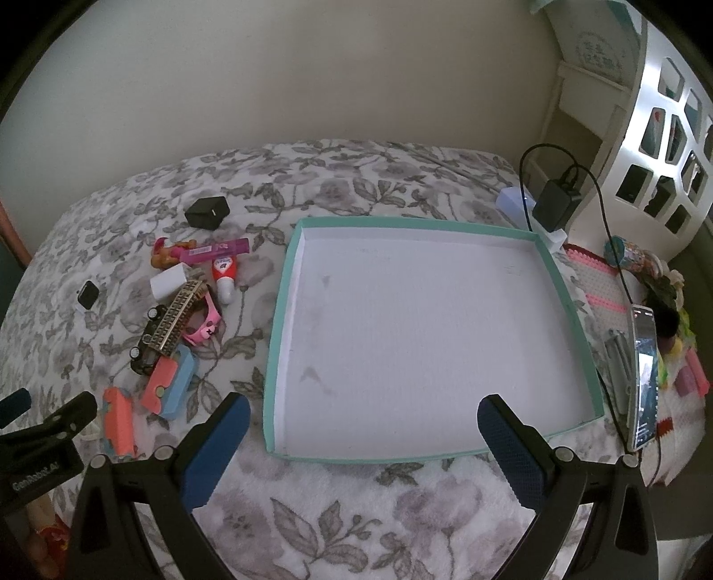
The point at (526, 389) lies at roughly 21 centimeters from the camera.
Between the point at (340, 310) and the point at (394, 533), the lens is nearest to the point at (394, 533).
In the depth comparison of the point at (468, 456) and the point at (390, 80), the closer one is the point at (468, 456).
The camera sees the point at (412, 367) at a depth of 23 centimeters.
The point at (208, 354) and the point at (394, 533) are 22 centimeters apart.
